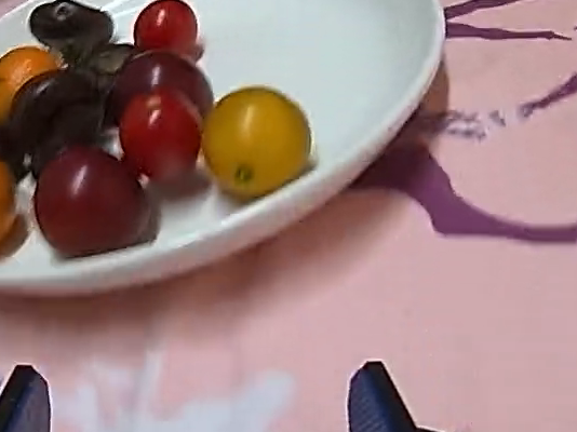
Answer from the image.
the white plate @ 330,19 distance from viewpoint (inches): 12
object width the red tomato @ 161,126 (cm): 3
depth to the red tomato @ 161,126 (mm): 220
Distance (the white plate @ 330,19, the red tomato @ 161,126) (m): 0.13
